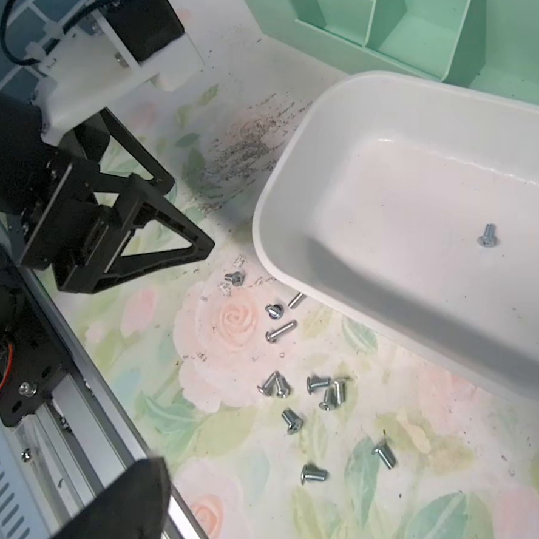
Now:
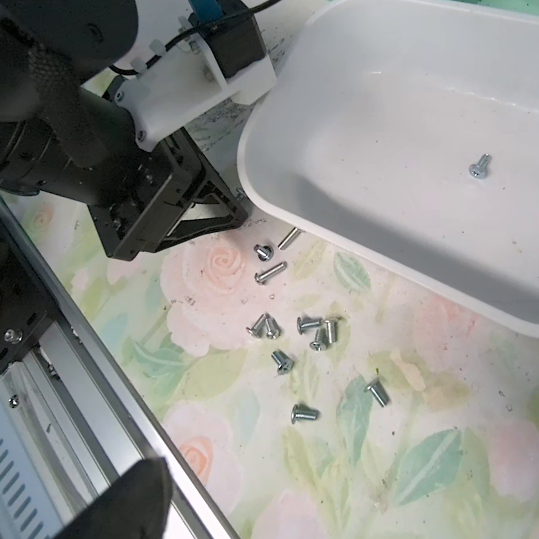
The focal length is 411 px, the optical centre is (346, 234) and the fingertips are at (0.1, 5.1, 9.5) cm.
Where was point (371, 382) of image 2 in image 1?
[379, 443]
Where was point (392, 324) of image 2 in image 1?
[398, 385]
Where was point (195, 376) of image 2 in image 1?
[206, 433]
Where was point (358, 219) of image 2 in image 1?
[364, 281]
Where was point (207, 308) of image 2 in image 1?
[219, 364]
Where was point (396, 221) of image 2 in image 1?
[402, 284]
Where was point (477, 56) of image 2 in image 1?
[476, 132]
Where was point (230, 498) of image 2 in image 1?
out of view
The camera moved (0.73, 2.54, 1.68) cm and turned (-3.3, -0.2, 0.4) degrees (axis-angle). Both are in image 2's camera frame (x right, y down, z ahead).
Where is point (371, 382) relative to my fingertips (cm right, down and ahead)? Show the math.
Match in image 1: (379, 443)
Lens distortion: small, but non-square pixels can throw off triangulation
Depth by eye ≈ 26.4 cm
Right of the camera ≈ 1.6 cm
Down from the camera ≈ 8.8 cm
From the fingertips = (right, down, depth) - fingertips = (1.6, 8.8, 26.4) - (0.1, 5.1, 9.5) = (1.5, 3.7, 16.9) cm
Between the fingers? no
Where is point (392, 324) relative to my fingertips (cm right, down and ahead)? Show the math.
Match in image 1: (398, 385)
Lens distortion: small, but non-square pixels can throw off triangulation
Depth by eye ≈ 27.6 cm
Right of the camera ≈ 3.1 cm
Down from the camera ≈ 5.6 cm
From the fingertips = (right, down, depth) - fingertips = (3.1, 5.6, 27.6) - (0.1, 5.1, 9.5) = (3.0, 0.5, 18.1) cm
Between the fingers? no
